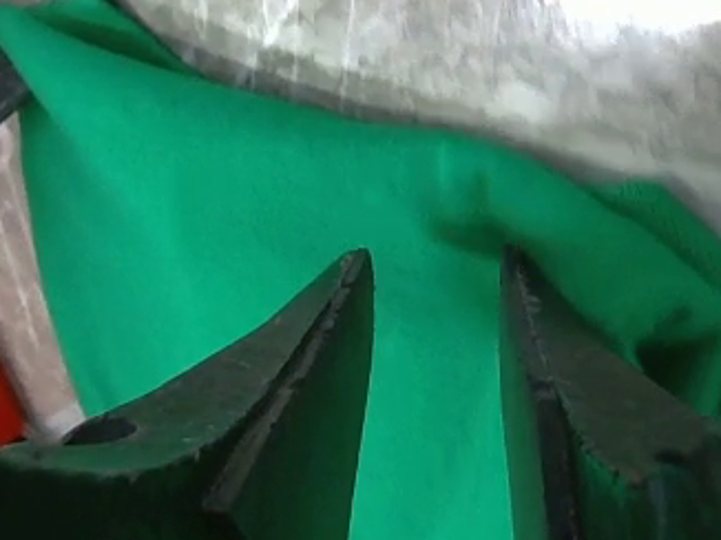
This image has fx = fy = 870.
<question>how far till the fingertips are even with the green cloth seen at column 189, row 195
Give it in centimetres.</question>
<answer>3.9</answer>
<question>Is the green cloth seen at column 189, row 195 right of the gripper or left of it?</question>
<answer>left</answer>
